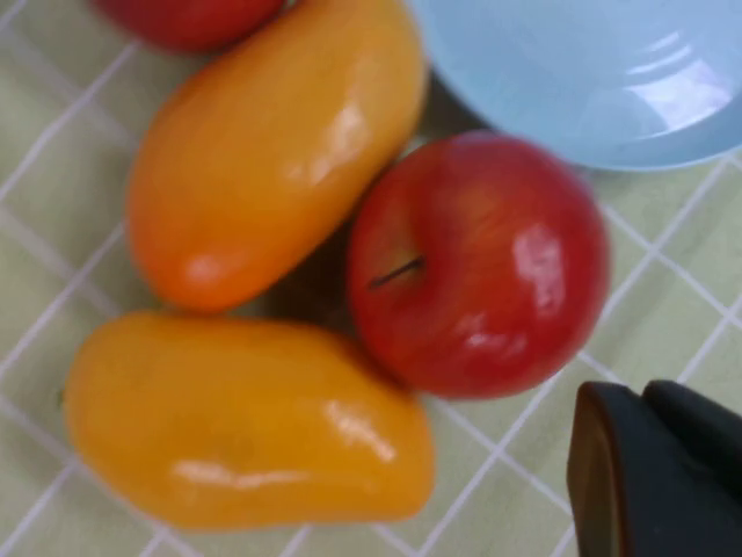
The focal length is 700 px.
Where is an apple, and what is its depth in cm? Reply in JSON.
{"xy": [480, 248], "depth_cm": 19.5}
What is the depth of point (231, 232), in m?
0.206
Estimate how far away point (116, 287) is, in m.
0.256
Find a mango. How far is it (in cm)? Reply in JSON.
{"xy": [259, 157], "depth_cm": 20.7}
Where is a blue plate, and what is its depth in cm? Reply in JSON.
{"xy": [615, 84], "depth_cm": 26.6}
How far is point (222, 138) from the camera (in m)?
0.207
